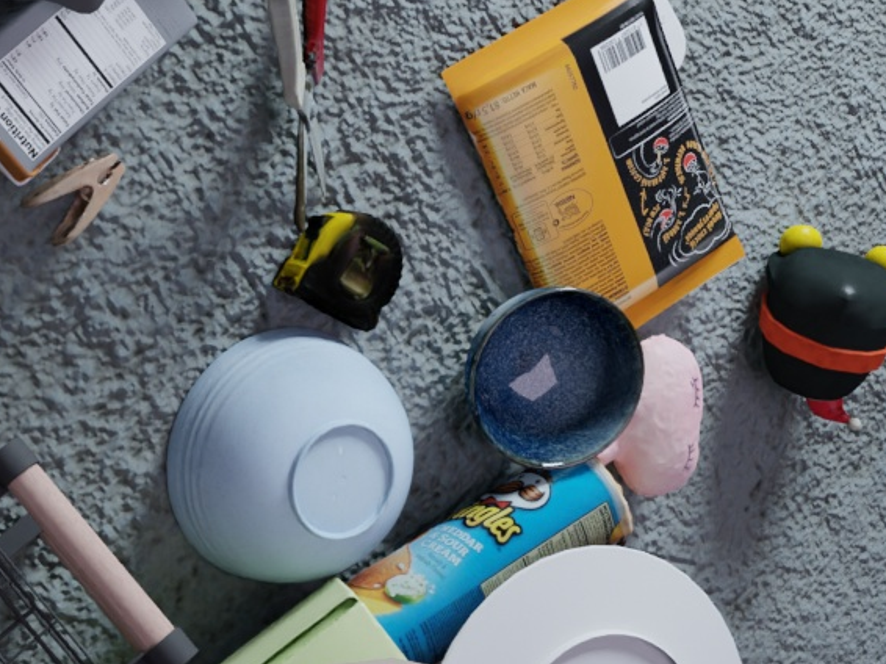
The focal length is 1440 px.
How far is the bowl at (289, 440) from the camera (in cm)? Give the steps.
Edges: (289, 330), (289, 583)
True span ≈ 14.4 cm
Apparent span = 583 − 330 = 253 px
Depth = focal length × true span ÷ apparent span = 1440 × 14.4 ÷ 253 = 82.0 cm
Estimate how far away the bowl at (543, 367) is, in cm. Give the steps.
Edges: (554, 287), (554, 469)
True span ≈ 11.4 cm
Apparent span = 469 − 287 = 182 px
Depth = focal length × true span ÷ apparent span = 1440 × 11.4 ÷ 182 = 90.2 cm
